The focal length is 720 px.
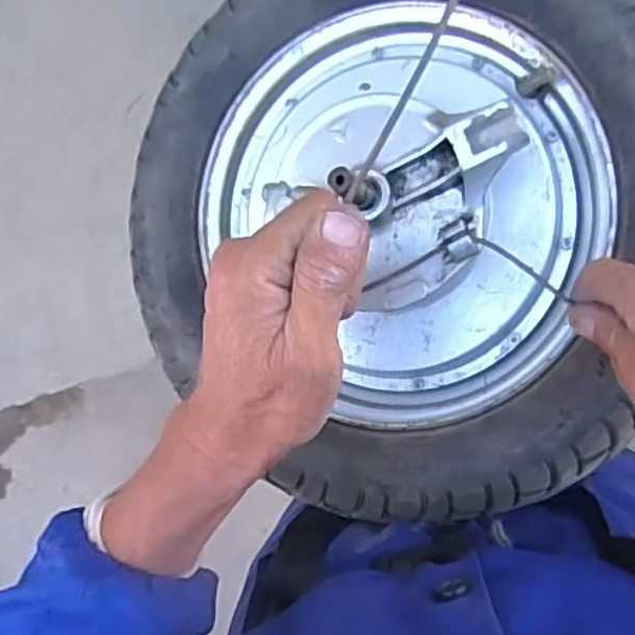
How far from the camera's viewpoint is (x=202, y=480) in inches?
13.03

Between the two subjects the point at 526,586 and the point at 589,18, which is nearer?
the point at 526,586

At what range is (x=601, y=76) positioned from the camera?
1.341 ft

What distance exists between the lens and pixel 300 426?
31.4 centimetres

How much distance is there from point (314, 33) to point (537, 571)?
1.180 feet

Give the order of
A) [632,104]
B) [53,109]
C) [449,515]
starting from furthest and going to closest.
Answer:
[53,109]
[449,515]
[632,104]

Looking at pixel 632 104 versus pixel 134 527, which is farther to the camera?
pixel 632 104

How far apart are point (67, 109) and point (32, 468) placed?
82.9 centimetres

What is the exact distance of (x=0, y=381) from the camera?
179.5cm

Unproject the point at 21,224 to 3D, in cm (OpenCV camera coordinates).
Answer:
(-65.1, -20.7, 169.2)

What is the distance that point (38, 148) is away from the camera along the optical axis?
64.55 inches

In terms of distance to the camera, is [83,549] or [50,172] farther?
[50,172]

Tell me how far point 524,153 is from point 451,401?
0.160 m

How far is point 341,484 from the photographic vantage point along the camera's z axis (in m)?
0.463

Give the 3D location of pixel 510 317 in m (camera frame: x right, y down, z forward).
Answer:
(0.118, 0.000, 0.432)

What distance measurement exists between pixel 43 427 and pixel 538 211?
1.590 metres

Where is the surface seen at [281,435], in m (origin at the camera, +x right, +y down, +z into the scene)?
(-0.015, 0.051, 0.318)

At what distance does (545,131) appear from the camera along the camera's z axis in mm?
442

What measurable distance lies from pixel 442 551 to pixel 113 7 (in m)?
1.441

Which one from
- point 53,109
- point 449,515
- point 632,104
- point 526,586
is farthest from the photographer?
point 53,109

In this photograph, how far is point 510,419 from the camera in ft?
1.383

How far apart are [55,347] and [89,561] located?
1.505 metres

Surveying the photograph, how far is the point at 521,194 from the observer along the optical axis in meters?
0.431
